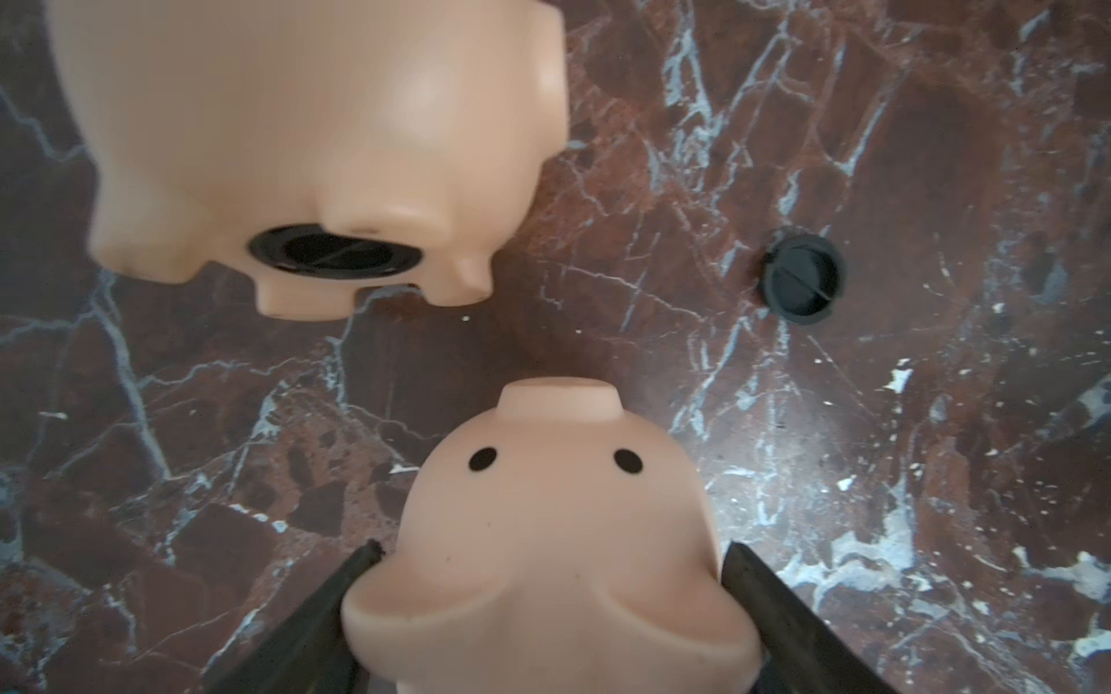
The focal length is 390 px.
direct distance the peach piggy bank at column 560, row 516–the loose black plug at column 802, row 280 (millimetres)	149
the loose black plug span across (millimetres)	36
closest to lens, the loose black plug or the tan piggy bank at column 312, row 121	tan piggy bank
